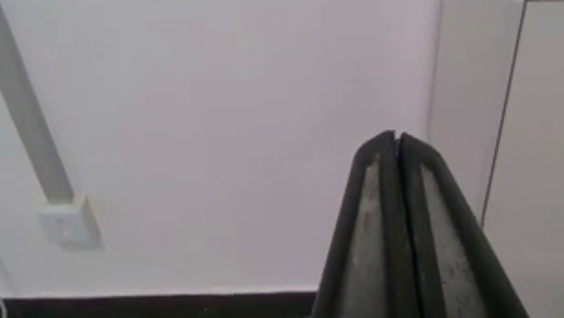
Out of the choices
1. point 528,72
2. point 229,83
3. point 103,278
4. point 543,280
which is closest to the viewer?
point 528,72

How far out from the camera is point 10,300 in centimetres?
89.1

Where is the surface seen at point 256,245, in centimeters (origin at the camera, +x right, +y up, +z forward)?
(-3.4, -12.0, 82.0)

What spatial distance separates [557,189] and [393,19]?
25.9 cm

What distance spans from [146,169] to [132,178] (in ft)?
0.083

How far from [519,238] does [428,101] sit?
0.757 feet

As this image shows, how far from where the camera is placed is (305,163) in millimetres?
731

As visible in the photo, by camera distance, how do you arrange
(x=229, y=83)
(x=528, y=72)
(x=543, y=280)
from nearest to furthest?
1. (x=528, y=72)
2. (x=543, y=280)
3. (x=229, y=83)

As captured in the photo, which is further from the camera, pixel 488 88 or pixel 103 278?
pixel 103 278

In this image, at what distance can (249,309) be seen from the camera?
2.912ft

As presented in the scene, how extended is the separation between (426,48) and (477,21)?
17.7 centimetres

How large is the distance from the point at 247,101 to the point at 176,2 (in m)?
0.132

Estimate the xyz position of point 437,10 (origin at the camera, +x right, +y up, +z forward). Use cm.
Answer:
(16.2, 15.5, 60.6)

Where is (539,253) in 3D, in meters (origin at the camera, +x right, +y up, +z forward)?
(0.227, -0.083, 0.497)

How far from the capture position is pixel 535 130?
41.5 centimetres

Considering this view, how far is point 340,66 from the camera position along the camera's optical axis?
652 millimetres

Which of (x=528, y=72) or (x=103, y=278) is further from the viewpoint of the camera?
(x=103, y=278)

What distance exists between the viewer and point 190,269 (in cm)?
85.3

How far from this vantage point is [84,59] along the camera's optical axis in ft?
2.170

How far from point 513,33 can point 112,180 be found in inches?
21.21

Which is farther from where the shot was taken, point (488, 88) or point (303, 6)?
point (303, 6)

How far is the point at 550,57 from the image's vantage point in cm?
37.9

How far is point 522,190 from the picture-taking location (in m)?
0.451
